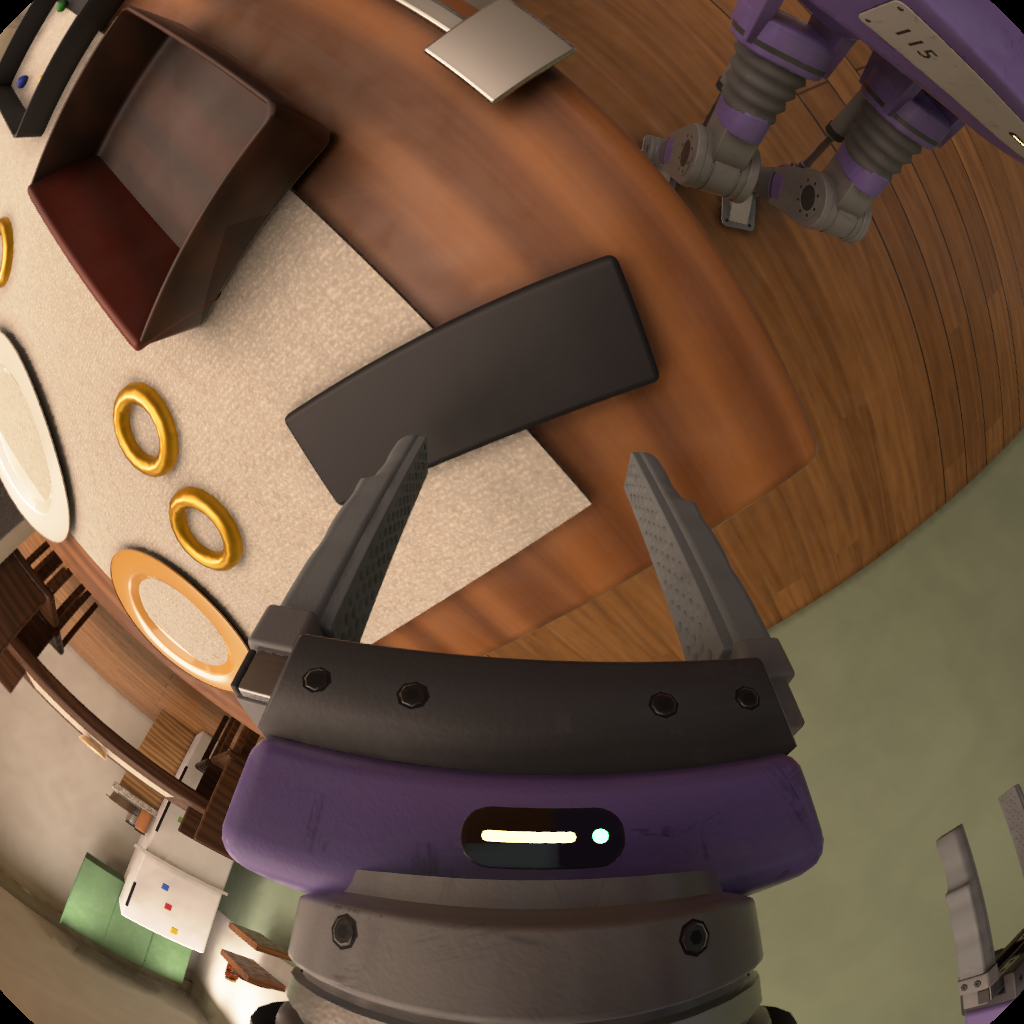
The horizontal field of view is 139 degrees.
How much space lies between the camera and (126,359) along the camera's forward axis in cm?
18.4

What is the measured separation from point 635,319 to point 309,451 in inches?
6.74

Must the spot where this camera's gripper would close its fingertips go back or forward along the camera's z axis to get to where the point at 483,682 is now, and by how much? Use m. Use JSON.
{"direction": "back", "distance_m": 0.108}

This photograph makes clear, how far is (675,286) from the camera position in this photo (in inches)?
6.30

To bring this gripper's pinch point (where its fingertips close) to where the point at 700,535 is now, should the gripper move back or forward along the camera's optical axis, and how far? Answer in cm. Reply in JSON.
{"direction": "back", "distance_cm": 5.4}

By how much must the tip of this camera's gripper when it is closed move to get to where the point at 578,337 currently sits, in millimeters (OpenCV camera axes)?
(21, -53, -2)

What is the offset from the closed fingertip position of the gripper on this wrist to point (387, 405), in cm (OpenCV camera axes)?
(-6.5, -3.0, 2.1)

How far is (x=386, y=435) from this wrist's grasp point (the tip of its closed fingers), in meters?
0.07

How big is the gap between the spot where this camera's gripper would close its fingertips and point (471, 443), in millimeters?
40

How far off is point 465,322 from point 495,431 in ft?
0.17

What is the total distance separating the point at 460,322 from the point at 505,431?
5.3 centimetres

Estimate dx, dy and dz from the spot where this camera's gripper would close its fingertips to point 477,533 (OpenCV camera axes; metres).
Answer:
(-0.026, 0.032, 0.065)

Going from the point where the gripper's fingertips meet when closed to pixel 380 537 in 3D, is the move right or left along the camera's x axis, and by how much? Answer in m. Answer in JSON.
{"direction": "left", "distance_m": 0.042}

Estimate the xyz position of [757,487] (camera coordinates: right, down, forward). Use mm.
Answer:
(137, -14, 208)

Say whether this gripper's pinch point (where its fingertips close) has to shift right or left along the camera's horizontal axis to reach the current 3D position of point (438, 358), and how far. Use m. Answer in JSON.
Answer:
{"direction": "left", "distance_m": 0.039}

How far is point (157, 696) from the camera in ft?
8.01

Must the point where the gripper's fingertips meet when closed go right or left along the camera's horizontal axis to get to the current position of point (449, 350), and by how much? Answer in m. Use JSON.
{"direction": "left", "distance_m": 0.034}

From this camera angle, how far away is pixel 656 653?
4.779 feet

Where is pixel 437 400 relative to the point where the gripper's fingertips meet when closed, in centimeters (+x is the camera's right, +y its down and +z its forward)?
(-4.0, -3.0, 1.8)

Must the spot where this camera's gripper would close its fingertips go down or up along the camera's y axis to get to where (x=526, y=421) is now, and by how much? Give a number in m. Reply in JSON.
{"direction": "up", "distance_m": 0.021}
